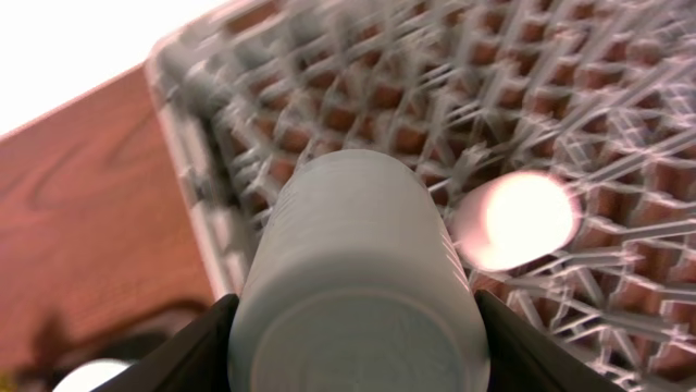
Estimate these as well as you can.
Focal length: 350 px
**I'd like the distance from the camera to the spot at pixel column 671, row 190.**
Around 305mm.

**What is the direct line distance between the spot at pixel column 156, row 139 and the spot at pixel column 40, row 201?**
Somewhere around 160mm.

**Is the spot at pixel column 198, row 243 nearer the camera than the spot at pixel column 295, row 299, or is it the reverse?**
The closer one is the spot at pixel column 295, row 299.

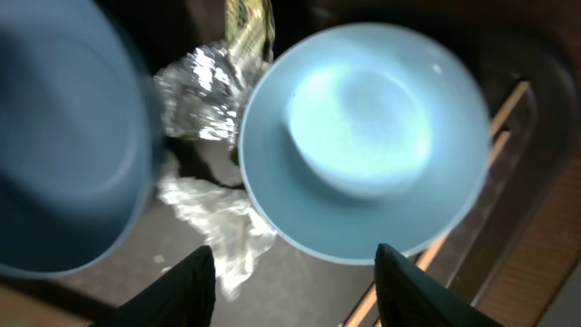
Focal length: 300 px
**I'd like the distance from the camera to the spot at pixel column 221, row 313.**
Around 241mm.

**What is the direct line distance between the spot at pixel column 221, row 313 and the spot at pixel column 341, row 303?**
Somewhere around 99mm.

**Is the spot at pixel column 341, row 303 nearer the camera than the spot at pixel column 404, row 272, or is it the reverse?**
The closer one is the spot at pixel column 404, row 272.

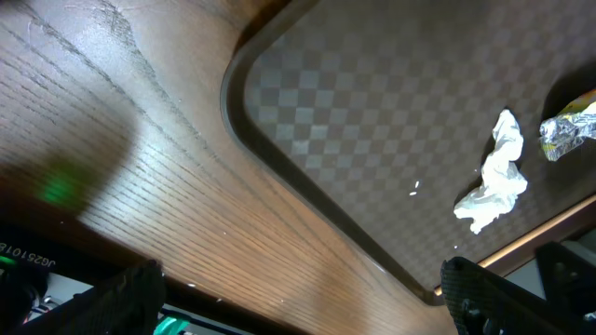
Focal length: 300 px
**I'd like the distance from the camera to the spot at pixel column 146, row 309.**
Around 90mm.

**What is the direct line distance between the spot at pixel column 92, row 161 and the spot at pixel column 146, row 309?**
Somewhere around 145mm.

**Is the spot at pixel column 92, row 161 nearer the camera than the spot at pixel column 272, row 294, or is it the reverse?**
The closer one is the spot at pixel column 92, row 161.

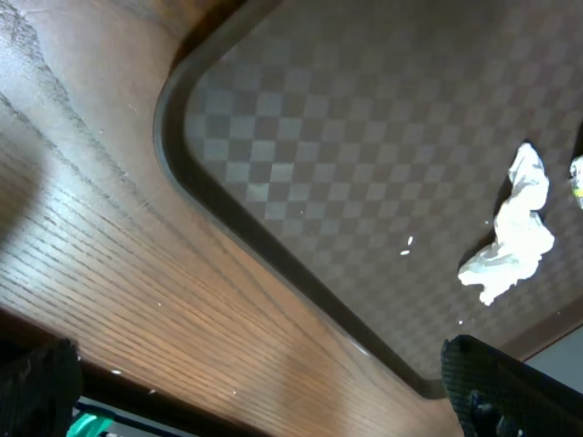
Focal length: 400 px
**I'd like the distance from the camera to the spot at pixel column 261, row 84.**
Around 188mm.

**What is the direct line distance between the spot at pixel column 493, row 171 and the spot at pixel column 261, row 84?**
Somewhere around 169mm.

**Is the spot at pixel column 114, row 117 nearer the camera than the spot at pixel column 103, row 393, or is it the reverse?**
The closer one is the spot at pixel column 114, row 117.

